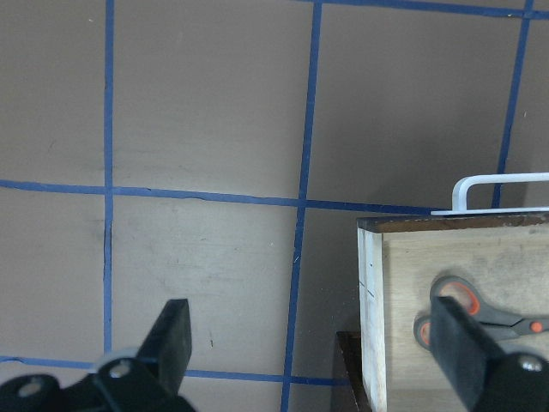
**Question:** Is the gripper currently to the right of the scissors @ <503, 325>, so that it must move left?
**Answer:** no

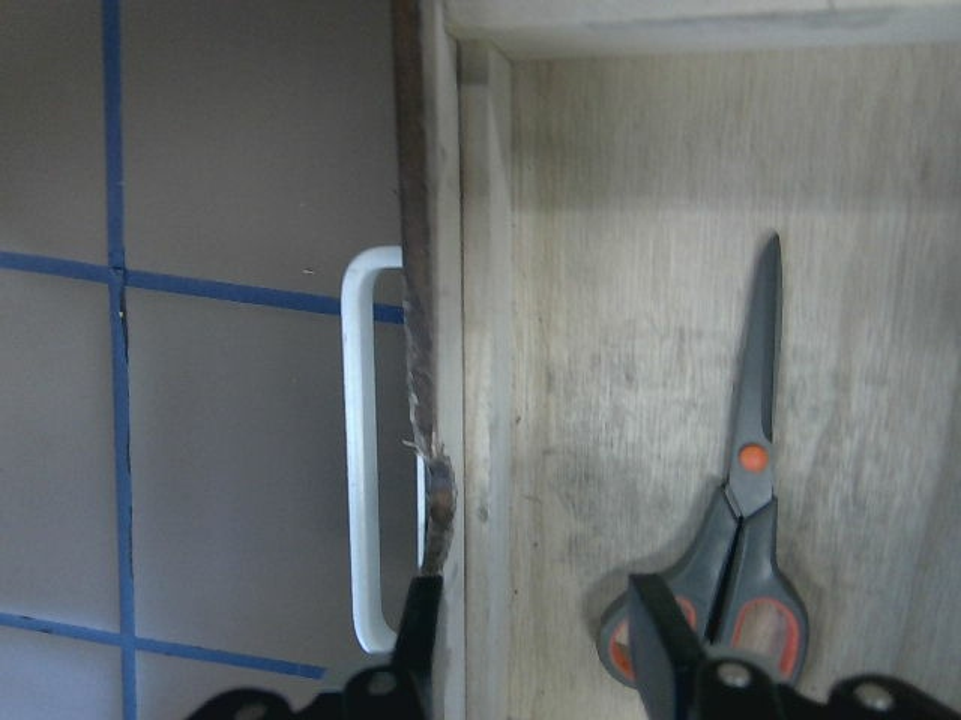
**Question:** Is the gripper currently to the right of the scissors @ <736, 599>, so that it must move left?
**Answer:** no

